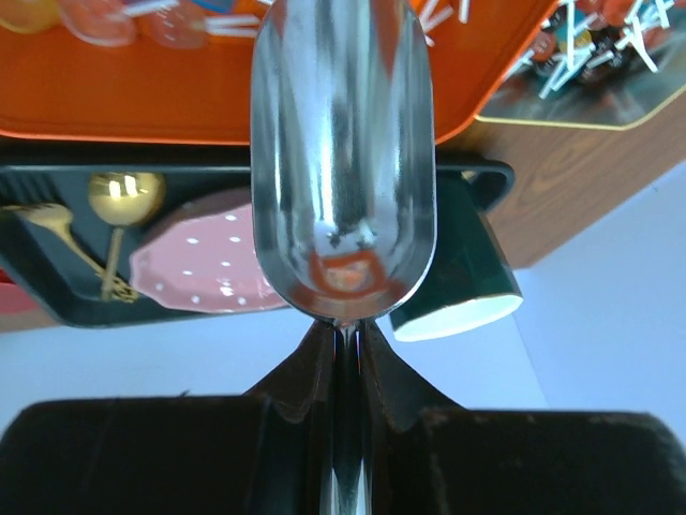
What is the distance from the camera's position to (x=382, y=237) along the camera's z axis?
4.61 inches

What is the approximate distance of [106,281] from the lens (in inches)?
13.46

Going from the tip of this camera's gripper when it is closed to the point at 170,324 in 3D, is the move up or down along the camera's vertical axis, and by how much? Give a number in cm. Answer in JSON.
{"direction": "down", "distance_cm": 5.4}

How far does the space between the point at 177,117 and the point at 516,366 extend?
0.590 meters

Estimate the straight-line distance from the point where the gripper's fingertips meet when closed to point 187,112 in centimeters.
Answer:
9.9

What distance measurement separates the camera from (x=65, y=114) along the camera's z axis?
14.3 cm

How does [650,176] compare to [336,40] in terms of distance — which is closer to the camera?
[336,40]

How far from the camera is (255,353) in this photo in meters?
0.516

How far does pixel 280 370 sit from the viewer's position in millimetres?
90

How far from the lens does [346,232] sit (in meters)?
0.117

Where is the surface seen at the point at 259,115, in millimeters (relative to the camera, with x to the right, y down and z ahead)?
(-26, -42, 118)

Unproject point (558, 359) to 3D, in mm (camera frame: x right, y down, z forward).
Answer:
(283, 130, 572)

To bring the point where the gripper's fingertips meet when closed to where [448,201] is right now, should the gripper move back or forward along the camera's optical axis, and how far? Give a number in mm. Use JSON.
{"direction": "forward", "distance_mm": 115}

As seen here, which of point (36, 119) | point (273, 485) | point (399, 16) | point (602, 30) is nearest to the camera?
point (273, 485)

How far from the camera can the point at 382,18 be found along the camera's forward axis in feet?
0.349

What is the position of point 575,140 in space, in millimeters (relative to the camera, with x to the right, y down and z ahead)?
(171, -95, 320)

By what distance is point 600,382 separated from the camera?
20.16 inches

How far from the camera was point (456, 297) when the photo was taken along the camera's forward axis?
0.235m

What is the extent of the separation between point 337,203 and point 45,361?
1.587ft

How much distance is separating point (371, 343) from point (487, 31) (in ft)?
0.447

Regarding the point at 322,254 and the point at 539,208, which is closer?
the point at 322,254

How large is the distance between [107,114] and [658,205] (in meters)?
0.491

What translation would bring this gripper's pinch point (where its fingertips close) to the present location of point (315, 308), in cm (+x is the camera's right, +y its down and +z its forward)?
(-0.8, -0.6, -3.4)

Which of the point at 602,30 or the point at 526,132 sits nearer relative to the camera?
the point at 602,30

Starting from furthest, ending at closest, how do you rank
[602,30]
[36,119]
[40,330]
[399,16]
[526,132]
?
[40,330], [526,132], [602,30], [36,119], [399,16]

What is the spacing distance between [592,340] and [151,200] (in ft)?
1.685

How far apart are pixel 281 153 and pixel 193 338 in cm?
43.8
